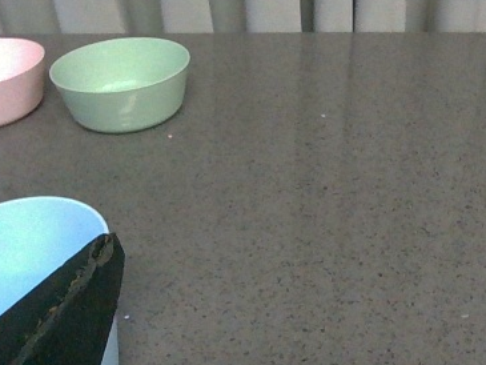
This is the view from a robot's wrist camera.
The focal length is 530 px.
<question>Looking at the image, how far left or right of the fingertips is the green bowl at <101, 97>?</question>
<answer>Left: 15 cm</answer>
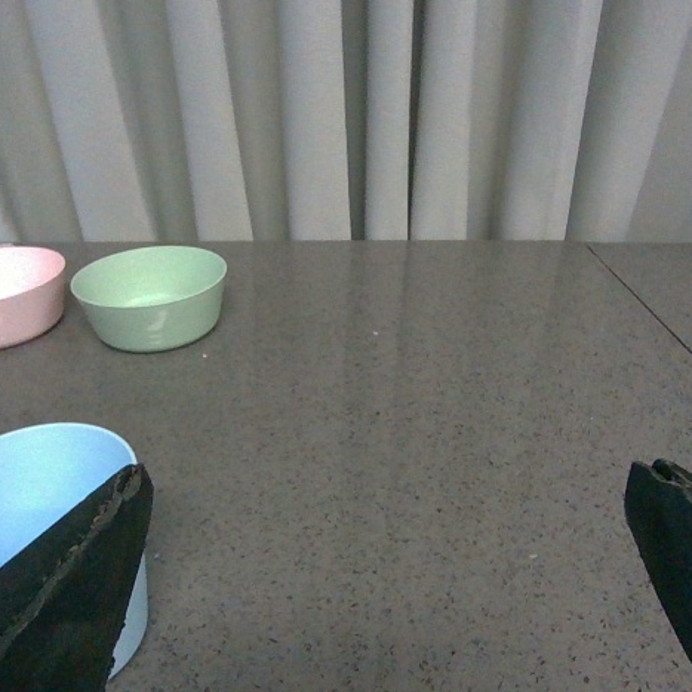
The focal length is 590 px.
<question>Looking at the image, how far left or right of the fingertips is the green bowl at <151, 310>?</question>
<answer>Left: 13 cm</answer>
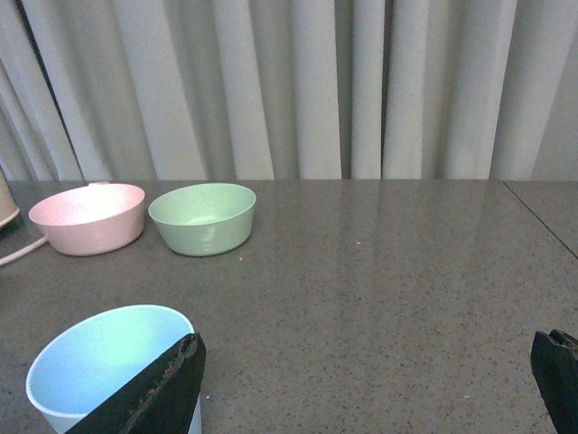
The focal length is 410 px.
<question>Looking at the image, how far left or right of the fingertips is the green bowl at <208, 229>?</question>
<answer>Left: 13 cm</answer>
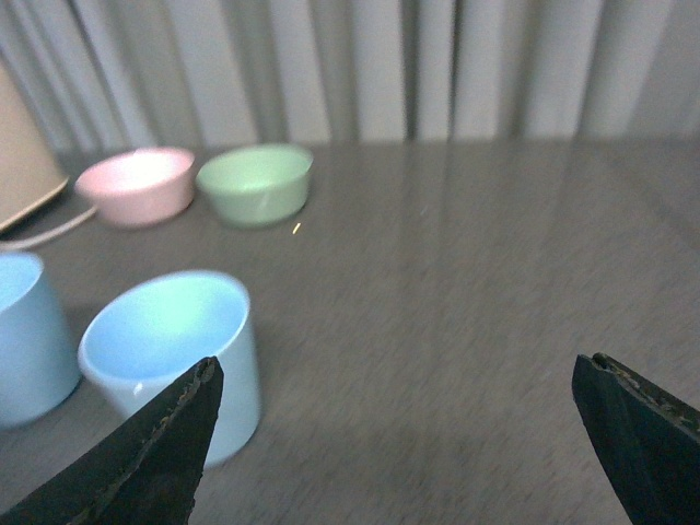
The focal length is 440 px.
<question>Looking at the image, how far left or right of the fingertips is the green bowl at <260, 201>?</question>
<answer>Left: 10 cm</answer>
